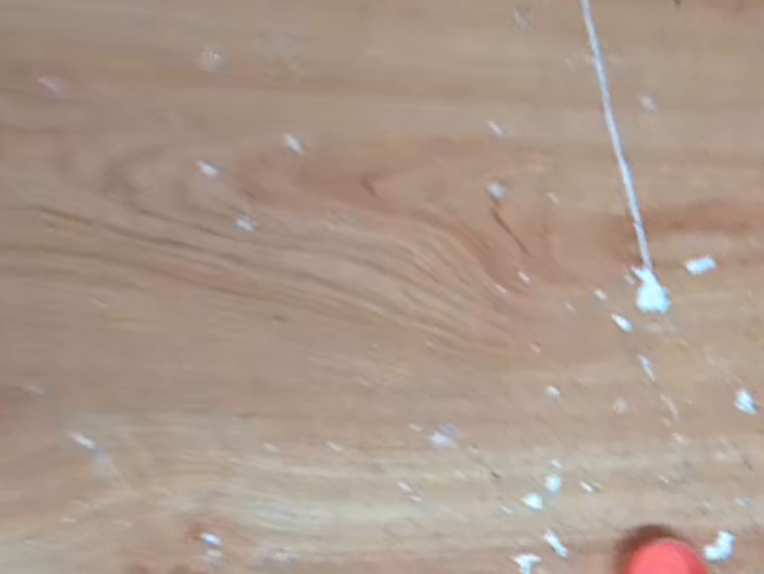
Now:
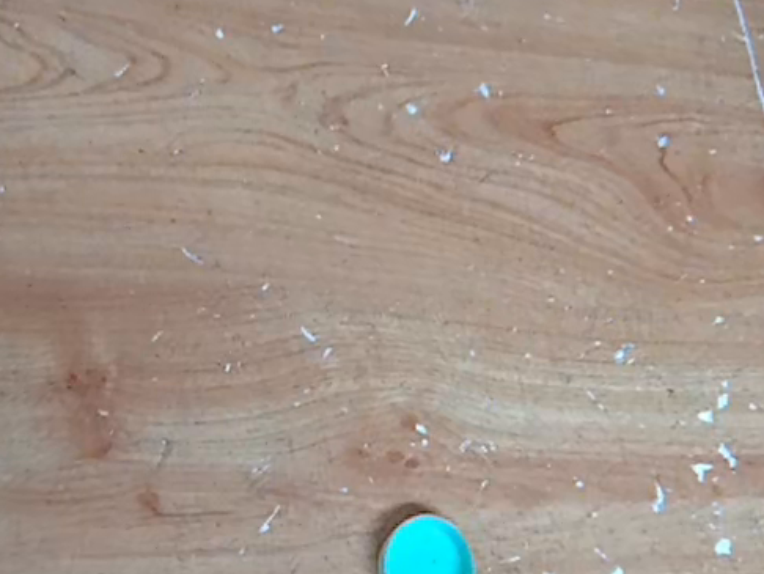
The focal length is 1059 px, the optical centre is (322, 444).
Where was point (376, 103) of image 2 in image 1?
[166, 164]
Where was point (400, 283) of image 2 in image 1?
[189, 374]
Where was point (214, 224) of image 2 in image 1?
out of view
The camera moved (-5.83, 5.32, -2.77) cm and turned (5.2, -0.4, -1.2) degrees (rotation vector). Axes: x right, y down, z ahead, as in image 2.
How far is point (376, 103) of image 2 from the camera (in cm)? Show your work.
In image 1: (166, 164)
Lens distortion: small, but non-square pixels can throw off triangulation
Estimated depth ≈ 33.4 cm
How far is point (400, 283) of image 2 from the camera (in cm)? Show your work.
In image 1: (189, 374)
Lens distortion: small, but non-square pixels can throw off triangulation
Estimated depth ≈ 32.1 cm
